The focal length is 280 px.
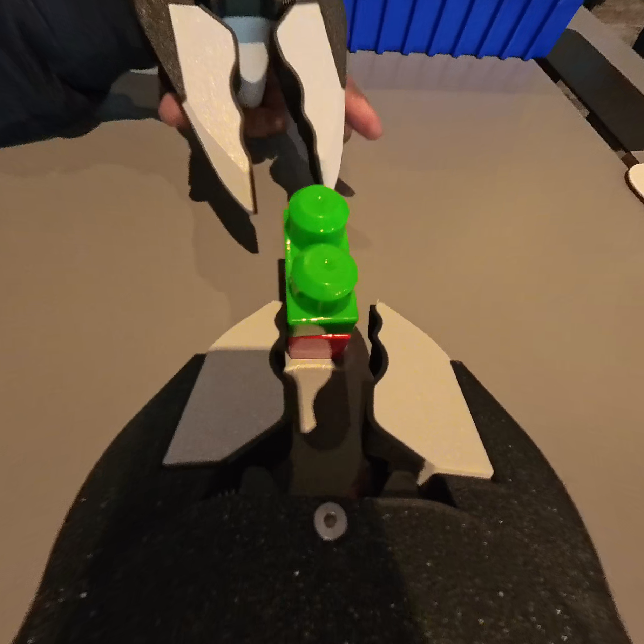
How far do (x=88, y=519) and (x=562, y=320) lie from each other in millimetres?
265

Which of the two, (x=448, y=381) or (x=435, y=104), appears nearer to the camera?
(x=448, y=381)

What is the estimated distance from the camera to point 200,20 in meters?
0.13

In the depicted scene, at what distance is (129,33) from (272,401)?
0.28m

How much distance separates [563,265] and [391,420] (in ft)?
0.79

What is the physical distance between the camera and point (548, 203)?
24.9cm

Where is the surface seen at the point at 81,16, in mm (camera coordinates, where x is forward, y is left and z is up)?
(191, 157, 200)

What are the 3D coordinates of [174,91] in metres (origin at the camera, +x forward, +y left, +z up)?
(0.138, 0.070, 0.110)

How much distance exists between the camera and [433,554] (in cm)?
4.6

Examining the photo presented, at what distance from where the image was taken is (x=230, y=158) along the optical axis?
0.14 meters

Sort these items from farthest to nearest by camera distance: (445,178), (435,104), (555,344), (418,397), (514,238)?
(435,104) → (445,178) → (514,238) → (555,344) → (418,397)

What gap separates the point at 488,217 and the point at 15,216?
1.163 ft

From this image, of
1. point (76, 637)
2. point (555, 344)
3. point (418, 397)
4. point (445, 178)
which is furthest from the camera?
point (445, 178)

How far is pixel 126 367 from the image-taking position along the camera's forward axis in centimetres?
16.5

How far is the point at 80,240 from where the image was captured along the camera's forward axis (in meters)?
0.20

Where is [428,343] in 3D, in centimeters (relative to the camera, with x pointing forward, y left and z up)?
(10.0, -3.9, -0.8)

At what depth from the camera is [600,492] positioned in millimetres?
155

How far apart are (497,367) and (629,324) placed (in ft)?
0.39

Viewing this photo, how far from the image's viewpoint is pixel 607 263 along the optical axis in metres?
0.23

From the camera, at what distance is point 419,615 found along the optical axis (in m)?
0.04

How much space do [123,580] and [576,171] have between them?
40.5cm

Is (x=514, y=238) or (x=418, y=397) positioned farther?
(x=514, y=238)

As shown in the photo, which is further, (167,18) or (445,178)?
(445,178)
